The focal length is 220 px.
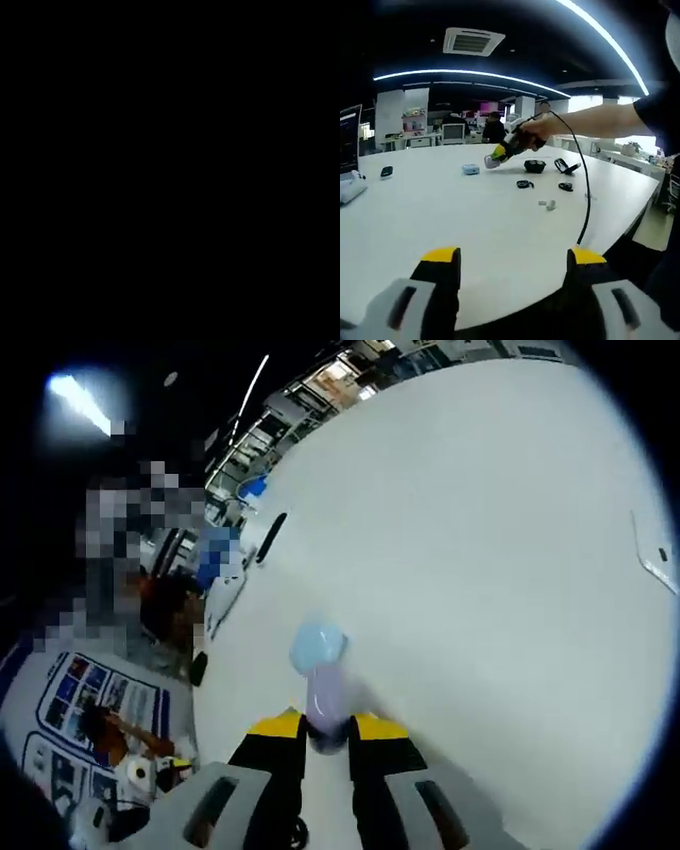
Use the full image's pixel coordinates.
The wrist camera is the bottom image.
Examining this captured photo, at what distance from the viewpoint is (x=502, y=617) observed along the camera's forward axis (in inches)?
3.91

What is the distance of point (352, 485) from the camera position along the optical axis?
29.0cm

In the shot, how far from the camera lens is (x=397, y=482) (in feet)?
0.706

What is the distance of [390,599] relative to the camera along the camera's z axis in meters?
0.166

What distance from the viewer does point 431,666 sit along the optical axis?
0.400 feet

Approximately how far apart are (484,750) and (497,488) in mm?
182

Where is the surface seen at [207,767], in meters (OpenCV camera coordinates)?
(-0.039, 0.050, 0.050)

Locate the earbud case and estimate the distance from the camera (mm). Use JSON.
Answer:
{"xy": [317, 648], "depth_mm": 171}

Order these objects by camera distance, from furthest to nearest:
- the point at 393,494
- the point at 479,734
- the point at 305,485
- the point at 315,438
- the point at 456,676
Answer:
the point at 315,438 → the point at 305,485 → the point at 393,494 → the point at 456,676 → the point at 479,734

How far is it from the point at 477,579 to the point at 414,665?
0.225 ft

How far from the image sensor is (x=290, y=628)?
252 mm

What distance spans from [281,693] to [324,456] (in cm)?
53.4

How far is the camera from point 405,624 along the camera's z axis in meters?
0.148

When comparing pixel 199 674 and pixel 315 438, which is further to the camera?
pixel 315 438

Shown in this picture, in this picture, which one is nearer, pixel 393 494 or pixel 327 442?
pixel 393 494

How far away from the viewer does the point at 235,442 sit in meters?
4.042

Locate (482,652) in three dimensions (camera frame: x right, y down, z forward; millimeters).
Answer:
(83, 24, 102)

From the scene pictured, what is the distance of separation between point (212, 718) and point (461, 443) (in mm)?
570
